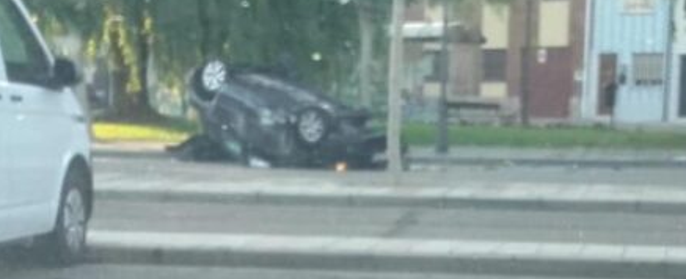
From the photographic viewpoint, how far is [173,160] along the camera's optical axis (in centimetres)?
2497

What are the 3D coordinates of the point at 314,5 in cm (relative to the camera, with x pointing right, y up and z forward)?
(-55, 262, 3067)

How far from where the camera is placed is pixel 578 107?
54.0 m

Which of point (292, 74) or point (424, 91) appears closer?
point (292, 74)

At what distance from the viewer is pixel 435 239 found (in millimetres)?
12892

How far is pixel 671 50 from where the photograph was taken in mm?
52139

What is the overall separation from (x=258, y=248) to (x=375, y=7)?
1691cm

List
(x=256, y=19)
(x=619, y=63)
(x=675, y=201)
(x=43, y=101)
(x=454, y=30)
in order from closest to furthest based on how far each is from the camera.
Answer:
(x=43, y=101), (x=675, y=201), (x=256, y=19), (x=454, y=30), (x=619, y=63)

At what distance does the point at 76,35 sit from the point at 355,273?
22.0 m

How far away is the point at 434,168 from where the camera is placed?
23.4m

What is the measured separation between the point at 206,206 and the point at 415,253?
220 inches

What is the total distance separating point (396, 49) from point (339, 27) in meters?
13.7

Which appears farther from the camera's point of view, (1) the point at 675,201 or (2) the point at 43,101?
(1) the point at 675,201

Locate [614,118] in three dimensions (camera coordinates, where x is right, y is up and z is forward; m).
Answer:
(8.63, 0.67, 50.35)

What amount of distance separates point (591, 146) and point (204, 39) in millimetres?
7914

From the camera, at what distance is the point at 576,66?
54550 millimetres

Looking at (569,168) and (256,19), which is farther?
(256,19)

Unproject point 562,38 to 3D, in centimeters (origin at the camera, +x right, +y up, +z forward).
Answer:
(756, 349, 5447)

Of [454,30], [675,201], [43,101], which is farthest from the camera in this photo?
[454,30]

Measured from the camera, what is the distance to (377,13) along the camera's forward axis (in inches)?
1142

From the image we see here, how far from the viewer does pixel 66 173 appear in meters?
10.8

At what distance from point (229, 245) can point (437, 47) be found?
4156 cm

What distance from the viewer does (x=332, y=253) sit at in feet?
35.7
